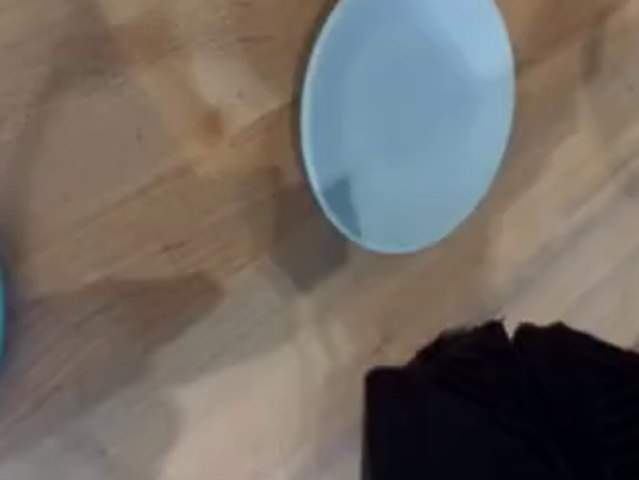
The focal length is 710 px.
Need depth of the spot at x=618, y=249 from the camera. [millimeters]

Approximately 420 millimeters.

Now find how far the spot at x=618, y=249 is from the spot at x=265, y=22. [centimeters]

Approximately 27.6 centimeters.

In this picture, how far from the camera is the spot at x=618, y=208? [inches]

Approximately 16.1 inches.

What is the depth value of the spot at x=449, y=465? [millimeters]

Approximately 134 millimeters.

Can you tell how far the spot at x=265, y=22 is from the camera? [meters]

Approximately 0.245 meters.

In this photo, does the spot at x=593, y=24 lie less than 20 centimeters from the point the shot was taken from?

No.

